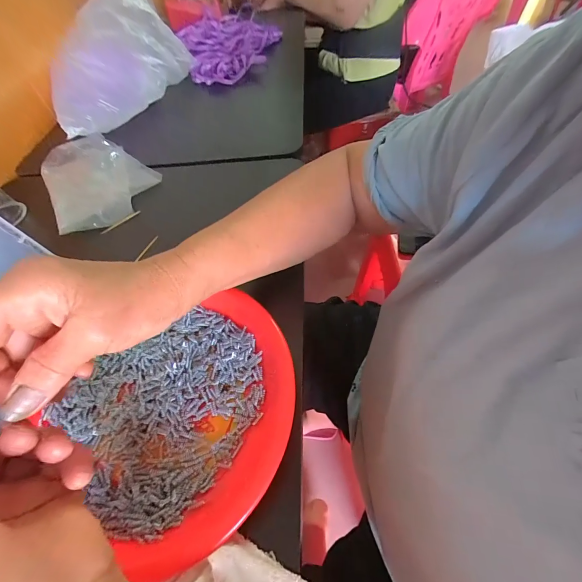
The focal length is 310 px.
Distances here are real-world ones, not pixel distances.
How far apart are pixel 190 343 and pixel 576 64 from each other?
0.318 m

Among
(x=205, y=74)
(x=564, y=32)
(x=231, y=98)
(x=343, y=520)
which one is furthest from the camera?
(x=343, y=520)

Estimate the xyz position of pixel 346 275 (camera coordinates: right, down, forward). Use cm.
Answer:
(22.6, -6.4, 125.1)

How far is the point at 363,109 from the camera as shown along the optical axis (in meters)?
1.126

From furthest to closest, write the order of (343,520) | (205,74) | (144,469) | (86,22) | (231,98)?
(343,520), (231,98), (205,74), (86,22), (144,469)

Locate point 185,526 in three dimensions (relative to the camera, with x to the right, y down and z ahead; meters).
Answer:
(-0.072, 0.160, 0.210)

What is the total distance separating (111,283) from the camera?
0.174 m

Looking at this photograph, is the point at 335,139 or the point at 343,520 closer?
the point at 343,520

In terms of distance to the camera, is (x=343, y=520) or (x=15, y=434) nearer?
(x=15, y=434)

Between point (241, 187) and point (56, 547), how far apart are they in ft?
1.464

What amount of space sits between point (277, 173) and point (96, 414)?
39.6 cm

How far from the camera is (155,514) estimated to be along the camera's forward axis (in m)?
0.215

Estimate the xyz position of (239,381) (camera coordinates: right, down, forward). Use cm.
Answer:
(-4.5, 7.9, 26.9)

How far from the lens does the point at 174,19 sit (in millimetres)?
855

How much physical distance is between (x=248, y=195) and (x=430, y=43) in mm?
1506

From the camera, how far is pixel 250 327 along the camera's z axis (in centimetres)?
28.8

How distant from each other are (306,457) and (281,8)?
135.3 cm

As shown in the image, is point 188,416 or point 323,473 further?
point 323,473

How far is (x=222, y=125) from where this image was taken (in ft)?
2.735

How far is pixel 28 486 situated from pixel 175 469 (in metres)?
0.088

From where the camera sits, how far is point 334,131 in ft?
3.716

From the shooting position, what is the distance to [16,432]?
0.167m

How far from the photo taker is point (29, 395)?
0.552 feet
